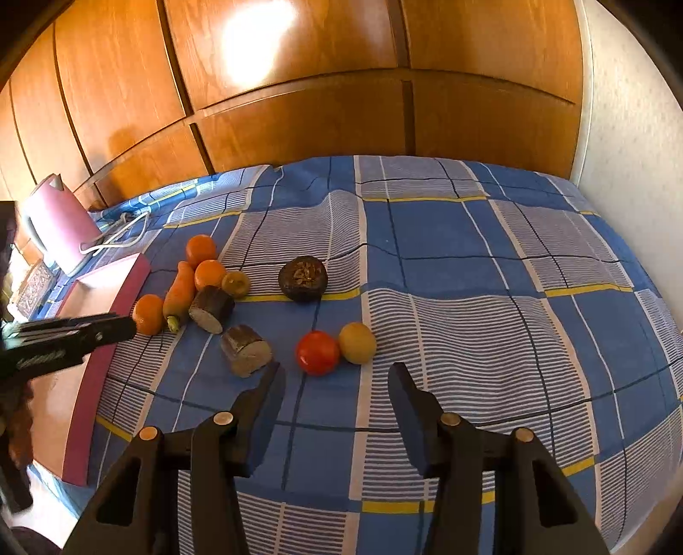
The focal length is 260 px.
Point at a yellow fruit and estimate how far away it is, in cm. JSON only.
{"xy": [357, 340], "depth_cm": 16.5}
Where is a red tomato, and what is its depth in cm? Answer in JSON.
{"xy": [316, 349], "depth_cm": 16.3}
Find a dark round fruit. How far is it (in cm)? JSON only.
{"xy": [302, 278], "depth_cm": 21.1}
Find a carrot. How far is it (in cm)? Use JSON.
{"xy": [179, 299], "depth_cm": 21.4}
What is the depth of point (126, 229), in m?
0.434
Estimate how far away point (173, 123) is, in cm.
36.3
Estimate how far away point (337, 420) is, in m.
0.148
